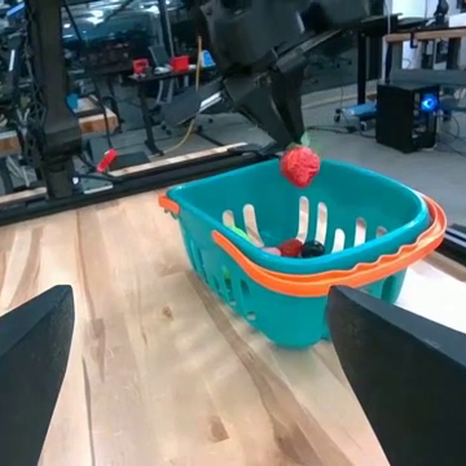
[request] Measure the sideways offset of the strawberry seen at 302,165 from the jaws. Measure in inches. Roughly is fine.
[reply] Right: 4 in.
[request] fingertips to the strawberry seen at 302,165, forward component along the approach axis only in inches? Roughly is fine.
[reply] 9 in.
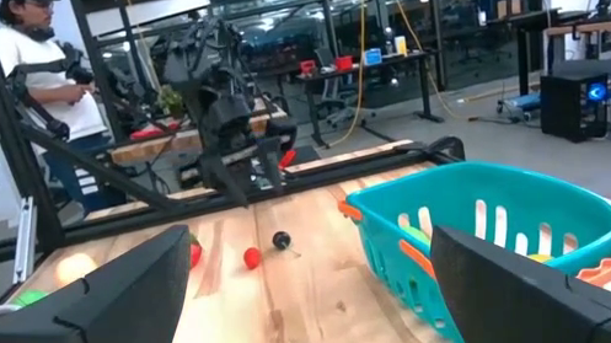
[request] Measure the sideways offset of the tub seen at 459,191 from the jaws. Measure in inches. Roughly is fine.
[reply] Right: 7 in.
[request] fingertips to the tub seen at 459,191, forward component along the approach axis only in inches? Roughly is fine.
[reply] 13 in.
